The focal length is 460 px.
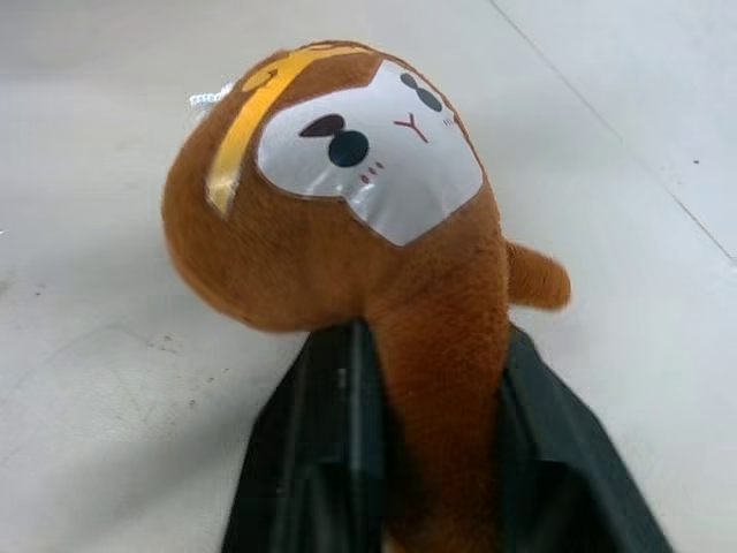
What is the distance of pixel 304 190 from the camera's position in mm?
78

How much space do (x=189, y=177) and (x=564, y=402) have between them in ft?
0.238

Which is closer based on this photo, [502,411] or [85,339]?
[502,411]

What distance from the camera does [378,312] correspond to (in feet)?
0.249

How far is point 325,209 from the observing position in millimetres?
78

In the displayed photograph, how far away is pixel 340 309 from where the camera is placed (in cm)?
7.8

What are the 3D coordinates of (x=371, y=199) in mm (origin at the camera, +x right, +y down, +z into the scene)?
(2, -13, 77)

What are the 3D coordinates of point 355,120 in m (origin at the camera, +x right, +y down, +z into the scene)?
(-0.001, -0.027, 0.079)

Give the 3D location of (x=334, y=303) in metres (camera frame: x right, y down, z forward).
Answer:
(-0.005, 0.005, 0.078)

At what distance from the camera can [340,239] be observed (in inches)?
3.06

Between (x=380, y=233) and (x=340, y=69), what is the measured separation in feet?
0.111

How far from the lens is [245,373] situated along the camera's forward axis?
0.096 meters

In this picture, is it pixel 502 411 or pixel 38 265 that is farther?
pixel 38 265

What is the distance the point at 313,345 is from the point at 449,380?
2.2 centimetres

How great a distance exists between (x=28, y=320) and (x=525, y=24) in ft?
0.665

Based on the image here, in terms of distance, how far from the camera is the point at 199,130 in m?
0.088

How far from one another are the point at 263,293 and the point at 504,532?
5.4cm

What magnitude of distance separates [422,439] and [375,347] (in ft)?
0.052

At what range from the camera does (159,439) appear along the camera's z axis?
93 millimetres

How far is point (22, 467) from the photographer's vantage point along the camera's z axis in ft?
0.281
